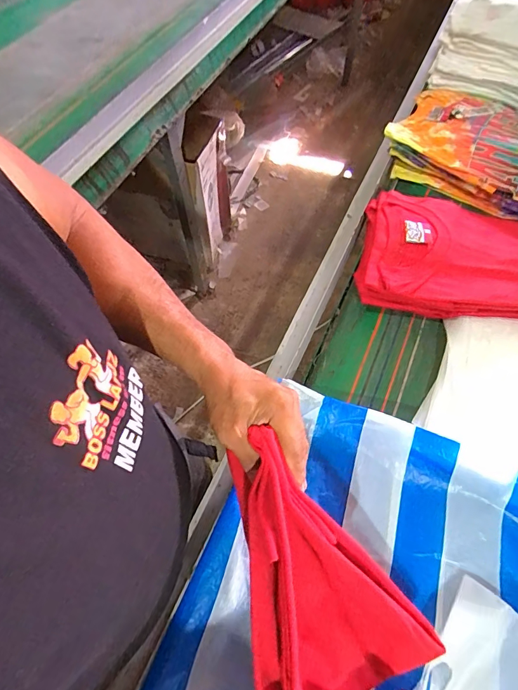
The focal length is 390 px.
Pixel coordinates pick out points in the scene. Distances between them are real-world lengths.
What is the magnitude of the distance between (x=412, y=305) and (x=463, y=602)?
37.2 cm

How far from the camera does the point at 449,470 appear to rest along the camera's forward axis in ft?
1.46

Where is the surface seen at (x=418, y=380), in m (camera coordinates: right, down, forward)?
(0.225, 0.050, 0.531)

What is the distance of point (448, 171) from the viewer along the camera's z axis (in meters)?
0.68

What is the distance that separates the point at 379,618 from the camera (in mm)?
353

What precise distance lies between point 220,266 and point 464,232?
49.49 inches

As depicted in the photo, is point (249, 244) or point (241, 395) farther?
point (249, 244)

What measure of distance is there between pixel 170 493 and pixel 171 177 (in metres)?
1.05

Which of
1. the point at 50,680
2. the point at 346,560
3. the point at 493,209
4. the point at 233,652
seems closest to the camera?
the point at 50,680

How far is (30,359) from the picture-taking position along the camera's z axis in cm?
20.8

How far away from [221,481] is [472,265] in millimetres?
477

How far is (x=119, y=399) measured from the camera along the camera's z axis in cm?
26.8

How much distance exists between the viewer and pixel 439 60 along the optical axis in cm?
82.8

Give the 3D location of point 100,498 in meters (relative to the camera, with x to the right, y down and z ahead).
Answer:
(-0.098, 0.097, 0.248)

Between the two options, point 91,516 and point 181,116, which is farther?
point 181,116

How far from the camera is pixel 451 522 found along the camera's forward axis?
43.2 centimetres

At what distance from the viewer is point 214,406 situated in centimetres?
36.7

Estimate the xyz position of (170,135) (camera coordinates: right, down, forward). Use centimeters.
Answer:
(-21.9, -52.8, 101.8)

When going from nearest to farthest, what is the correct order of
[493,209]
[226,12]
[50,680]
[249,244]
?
[50,680] → [493,209] → [226,12] → [249,244]

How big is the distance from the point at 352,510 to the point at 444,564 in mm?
114

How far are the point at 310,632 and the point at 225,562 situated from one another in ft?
0.35

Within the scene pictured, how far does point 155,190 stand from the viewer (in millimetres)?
1445

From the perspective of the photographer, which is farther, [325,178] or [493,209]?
[325,178]
